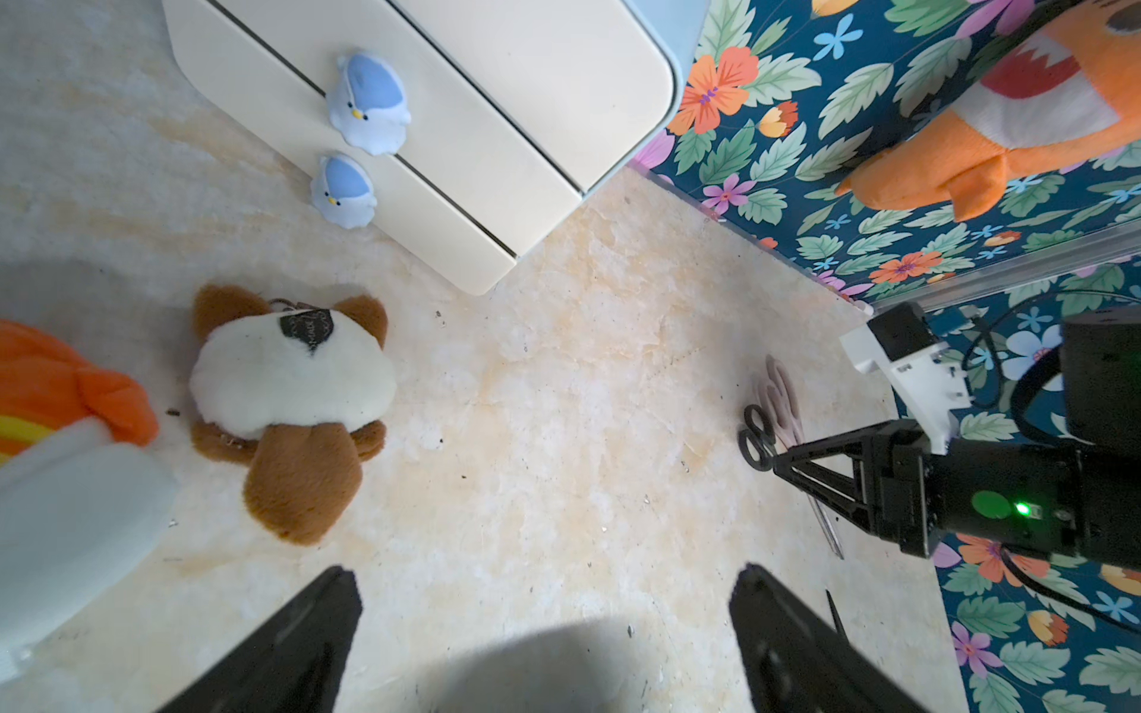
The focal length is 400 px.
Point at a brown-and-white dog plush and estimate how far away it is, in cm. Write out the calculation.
Pixel: (295, 377)
Edge pixels: (281, 537), (296, 308)
Apparent size = sqrt((296 - 281)**2 + (537 - 308)**2) = 229 px
True size ~ 8.6 cm
Depth = focal length * true size / apparent size = 400 * 8.6 / 229 = 15.0 cm
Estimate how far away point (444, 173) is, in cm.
18.3
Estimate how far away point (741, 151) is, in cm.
42.0
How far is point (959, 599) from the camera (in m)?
0.587
